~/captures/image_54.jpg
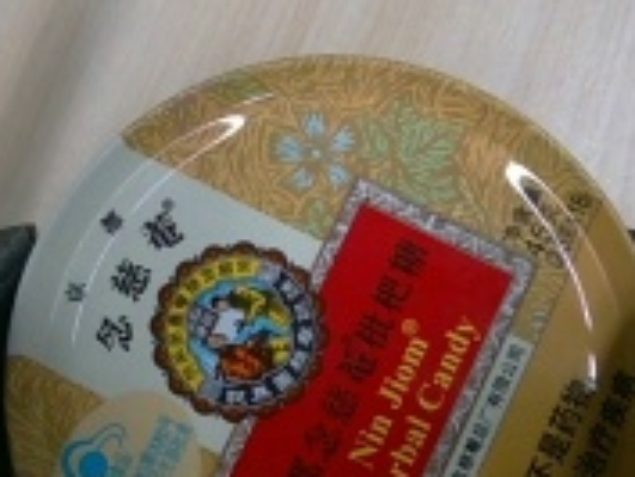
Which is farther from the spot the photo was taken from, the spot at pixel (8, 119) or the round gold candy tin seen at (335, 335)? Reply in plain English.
The spot at pixel (8, 119), by depth.
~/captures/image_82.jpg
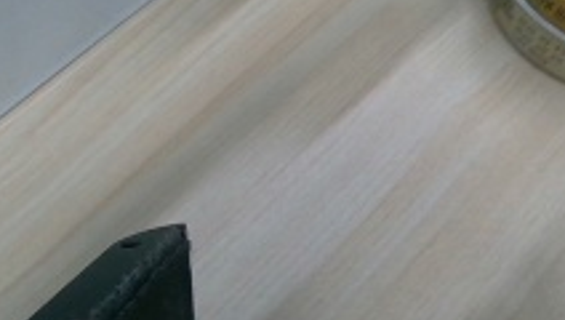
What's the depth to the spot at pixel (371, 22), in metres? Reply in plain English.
0.156m.
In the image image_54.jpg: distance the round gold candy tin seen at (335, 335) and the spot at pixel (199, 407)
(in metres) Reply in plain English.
Best guess: 0.015m.
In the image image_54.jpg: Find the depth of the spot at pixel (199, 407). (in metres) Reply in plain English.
Depth: 0.078m.
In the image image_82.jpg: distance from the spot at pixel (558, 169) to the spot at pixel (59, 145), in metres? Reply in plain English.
Just about 0.120m.
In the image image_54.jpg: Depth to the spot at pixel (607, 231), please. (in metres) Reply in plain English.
Maybe 0.082m.
